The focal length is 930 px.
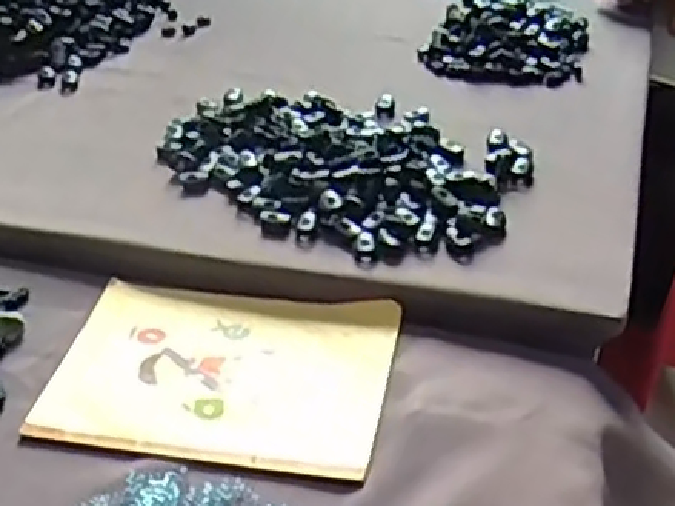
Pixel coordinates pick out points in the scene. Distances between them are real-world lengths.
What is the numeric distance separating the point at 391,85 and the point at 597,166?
22.5 centimetres

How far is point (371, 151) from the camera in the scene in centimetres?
71.7

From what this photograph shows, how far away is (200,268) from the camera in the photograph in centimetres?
66.8

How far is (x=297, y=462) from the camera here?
53.0cm

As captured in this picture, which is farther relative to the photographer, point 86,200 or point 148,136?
point 148,136

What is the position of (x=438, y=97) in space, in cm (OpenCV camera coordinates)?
(9.0, -13.8, 83.2)

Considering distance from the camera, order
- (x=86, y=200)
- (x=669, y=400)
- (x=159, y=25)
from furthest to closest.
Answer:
(x=669, y=400) → (x=159, y=25) → (x=86, y=200)

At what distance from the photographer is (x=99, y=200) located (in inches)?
28.81

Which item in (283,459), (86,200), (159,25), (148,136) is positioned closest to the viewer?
(283,459)

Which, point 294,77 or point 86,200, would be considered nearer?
point 86,200

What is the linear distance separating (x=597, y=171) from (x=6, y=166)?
18.92 inches

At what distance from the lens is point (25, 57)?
930 millimetres

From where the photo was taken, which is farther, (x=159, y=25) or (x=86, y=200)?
(x=159, y=25)

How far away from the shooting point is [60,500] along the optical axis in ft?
1.70

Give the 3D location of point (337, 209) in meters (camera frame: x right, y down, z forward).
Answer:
(0.000, -0.031, 0.673)

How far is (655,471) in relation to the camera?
56.6 cm

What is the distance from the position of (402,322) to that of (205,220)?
18.0 cm

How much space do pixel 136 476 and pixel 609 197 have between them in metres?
0.39

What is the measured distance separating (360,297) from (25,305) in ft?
0.79

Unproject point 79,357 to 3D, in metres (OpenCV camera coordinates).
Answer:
(-0.169, 0.069, 0.607)

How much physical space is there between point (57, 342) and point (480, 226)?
302 millimetres

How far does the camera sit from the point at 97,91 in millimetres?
888

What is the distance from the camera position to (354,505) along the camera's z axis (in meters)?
0.50
